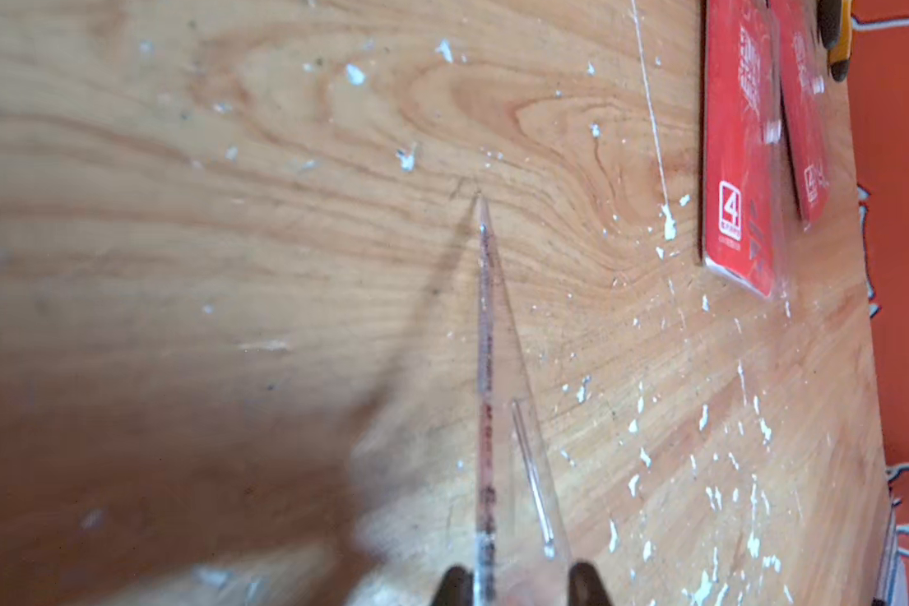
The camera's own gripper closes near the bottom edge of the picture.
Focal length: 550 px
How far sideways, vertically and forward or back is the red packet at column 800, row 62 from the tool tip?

right: 19.8 cm, then up: 4.0 cm, then forward: 34.5 cm

